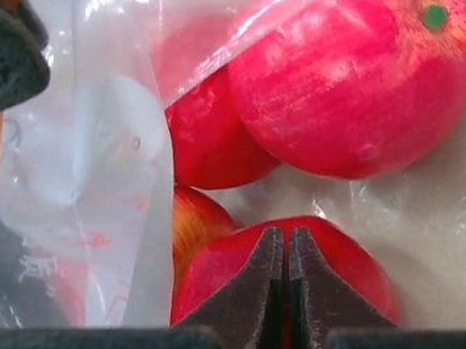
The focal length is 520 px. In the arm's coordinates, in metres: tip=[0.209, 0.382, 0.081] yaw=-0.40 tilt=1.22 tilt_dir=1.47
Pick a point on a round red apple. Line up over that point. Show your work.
Round red apple: at (351, 91)
Where the gripper would land: (397, 252)
Offset right in the image ≈ 0.021 m (as if seen from straight overhead; perspective puts the point's pixel left of the landing spot)
Offset up in the image ≈ 0.041 m
Image right, in the arm's axes = (cos(yaw), sin(yaw)) = (cos(-0.40), sin(-0.40)) = (0.921, -0.389)
Image up, in the arm's axes = (-sin(yaw), cos(yaw)) = (0.389, 0.921)
Move = offset right × image right + offset up × image up = 0.021 × (0.921, -0.389) + 0.041 × (0.389, 0.921) = (0.035, 0.030) m
Target = tip + move = (0.209, 0.382) + (0.035, 0.030) = (0.244, 0.412) m
Length of the move = √(0.035² + 0.030²) = 0.046 m
Already lined up (within 0.02 m)? 0.046 ≥ 0.02, so no
